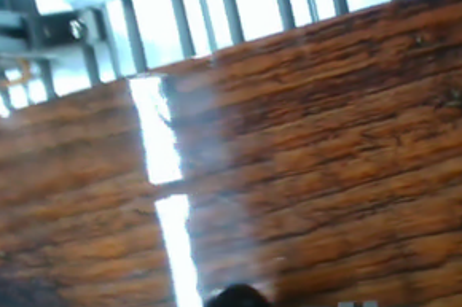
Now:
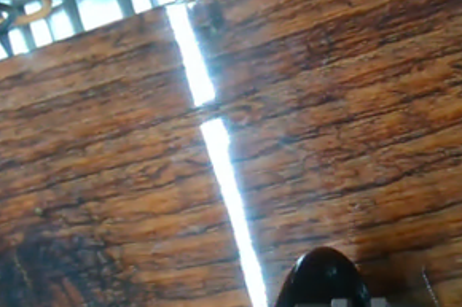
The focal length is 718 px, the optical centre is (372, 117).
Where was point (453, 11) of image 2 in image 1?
[363, 91]
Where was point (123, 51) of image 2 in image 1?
[88, 114]
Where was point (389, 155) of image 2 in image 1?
[308, 208]
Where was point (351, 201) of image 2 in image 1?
[275, 248]
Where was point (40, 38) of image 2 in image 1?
[17, 101]
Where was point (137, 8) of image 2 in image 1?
[103, 78]
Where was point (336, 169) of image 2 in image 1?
[263, 220]
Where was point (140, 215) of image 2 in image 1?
[92, 259]
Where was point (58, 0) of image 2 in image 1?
[35, 68]
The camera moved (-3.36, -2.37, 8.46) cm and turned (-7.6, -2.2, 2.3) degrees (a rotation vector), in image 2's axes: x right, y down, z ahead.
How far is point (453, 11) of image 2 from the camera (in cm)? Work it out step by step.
Same point in image 1: (363, 91)
Lens distortion: small
Corrected for the turn = (363, 91) rotated by (7.6, 2.2, -2.3) degrees = (388, -6)
Disparity in x = 388 - 453 = -65 px
Pixels from centre = 388 - 372 = 16 px
Depth = (focal length × move right - pixels from centre × move ahead) / disparity = (718 × (-3.36) - 16 × 8.46) / (-65) = (-2412.48 - 135.36) / (-65) = -2547.84 / (-65) = 39.2 cm
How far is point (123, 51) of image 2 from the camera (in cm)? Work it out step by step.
Same point in image 1: (88, 114)
Lens distortion: small
Corrected for the turn = (88, 114) rotated by (7.6, 2.2, -2.3) degrees = (115, 30)
Disparity in y = 30 - 51 = -21 px
Pixels from centre = 30 - 117 = -87 px
Depth = (focal length × move down - pixels from centre × move ahead) / disparity = (718 × (-2.37) - (-87) × 8.46) / (-21) = (-1701.66 - (-736.02)) / (-21) = -965.64 / (-21) = 46.0 cm
